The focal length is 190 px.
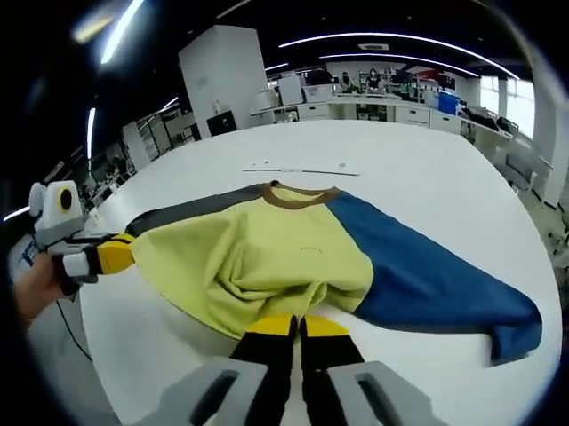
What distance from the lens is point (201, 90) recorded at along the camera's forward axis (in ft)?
6.917

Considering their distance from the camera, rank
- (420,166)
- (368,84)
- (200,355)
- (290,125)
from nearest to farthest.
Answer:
(200,355), (420,166), (290,125), (368,84)

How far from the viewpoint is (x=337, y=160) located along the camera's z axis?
41.2cm

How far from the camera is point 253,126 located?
2591mm

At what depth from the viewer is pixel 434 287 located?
0.476 ft

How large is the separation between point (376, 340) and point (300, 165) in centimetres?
38.1

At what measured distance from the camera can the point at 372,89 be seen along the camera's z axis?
154.25 inches

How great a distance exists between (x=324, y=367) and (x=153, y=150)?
665.1cm

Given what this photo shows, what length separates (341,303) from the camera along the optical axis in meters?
0.165

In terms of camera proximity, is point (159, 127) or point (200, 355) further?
point (159, 127)

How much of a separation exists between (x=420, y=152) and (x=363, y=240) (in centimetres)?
39.2

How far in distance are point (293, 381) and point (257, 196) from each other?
0.296 metres

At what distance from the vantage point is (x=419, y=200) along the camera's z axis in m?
0.259

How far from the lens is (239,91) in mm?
2232

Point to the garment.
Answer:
(293, 257)

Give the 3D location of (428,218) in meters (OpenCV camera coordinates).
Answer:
(0.197, -0.014, 0.225)

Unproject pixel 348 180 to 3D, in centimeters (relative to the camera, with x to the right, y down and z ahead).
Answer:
(10.2, -9.0, 33.5)

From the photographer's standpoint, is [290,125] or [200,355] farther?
[290,125]
